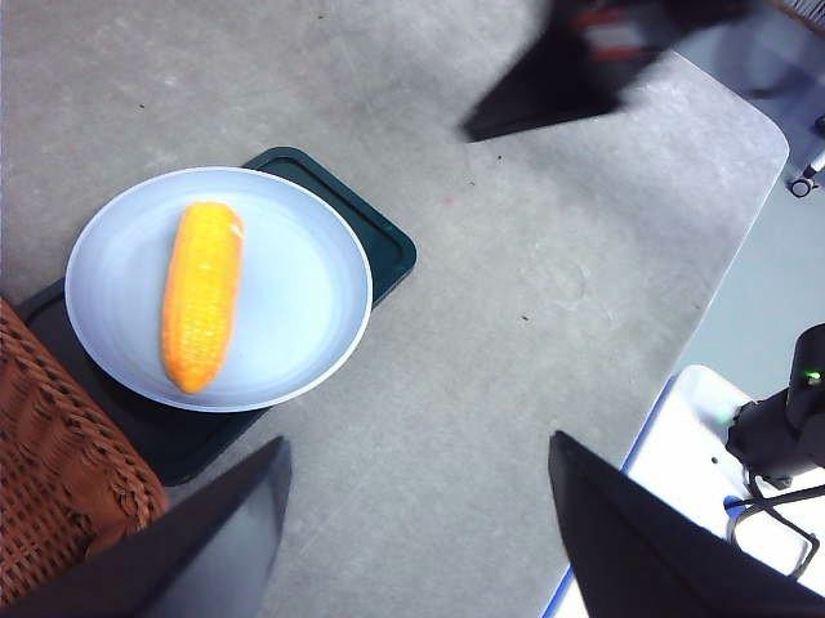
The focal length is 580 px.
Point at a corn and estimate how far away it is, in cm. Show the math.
Position in the image: (203, 292)
Endpoints: (186, 391), (215, 200)
Size in the image = sqrt((215 - 186)^2 + (391 - 200)^2) = 193 px
True size: about 13.9 cm
Depth = focal length * true size / size in the image = 580 * 13.9 / 193 = 41.8 cm
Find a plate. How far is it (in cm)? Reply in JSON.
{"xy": [302, 290], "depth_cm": 45.3}
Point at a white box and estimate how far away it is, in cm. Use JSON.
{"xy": [723, 477], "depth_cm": 47.3}
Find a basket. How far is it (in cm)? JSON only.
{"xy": [53, 451], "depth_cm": 32.4}
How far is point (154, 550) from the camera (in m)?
0.079
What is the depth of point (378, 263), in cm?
48.8
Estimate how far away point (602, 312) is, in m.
0.534
